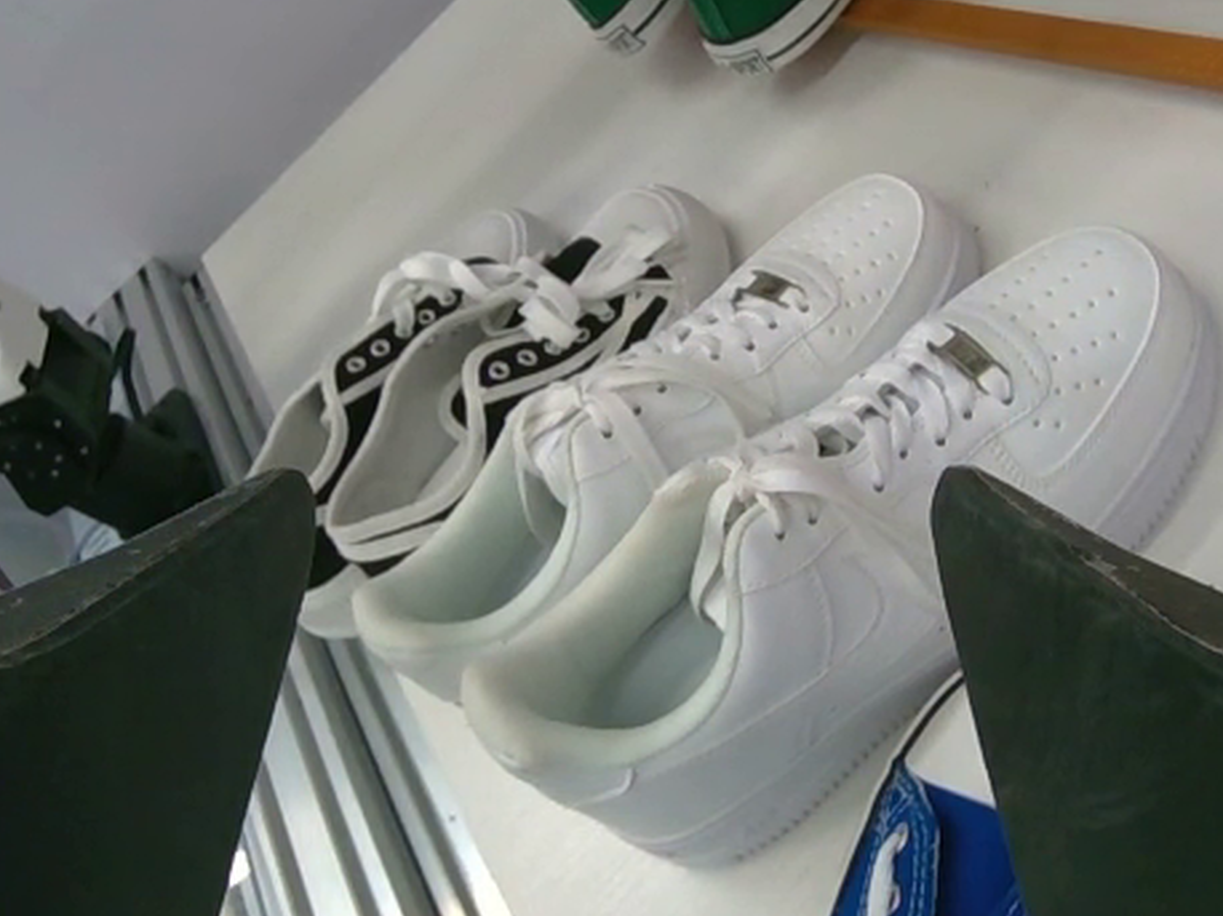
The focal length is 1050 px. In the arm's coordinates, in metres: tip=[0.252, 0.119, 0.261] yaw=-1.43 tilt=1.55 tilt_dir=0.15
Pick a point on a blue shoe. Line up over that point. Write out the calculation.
Blue shoe: at (927, 903)
Going straight down, the gripper lands at: (1021, 861)
Gap right in the image ≈ -0.019 m
Gap up in the image ≈ -0.018 m
Image right, in the arm's axes = (cos(yaw), sin(yaw)) = (cos(-1.43), sin(-1.43)) = (0.140, -0.990)
Image up, in the arm's axes = (-sin(yaw), cos(yaw)) = (0.990, 0.140)
Move = gap right * image right + gap up * image up = -0.019 * (0.140, -0.990) + (-0.018) * (0.990, 0.140) = (-0.020, 0.016) m
New position = tip + move = (0.252, 0.119) + (-0.020, 0.016) = (0.232, 0.135) m
Length of the move = sqrt((-0.020)^2 + 0.016^2) = 0.026 m
Lined up already (within 0.02 m)? 0.026 >= 0.02, so no
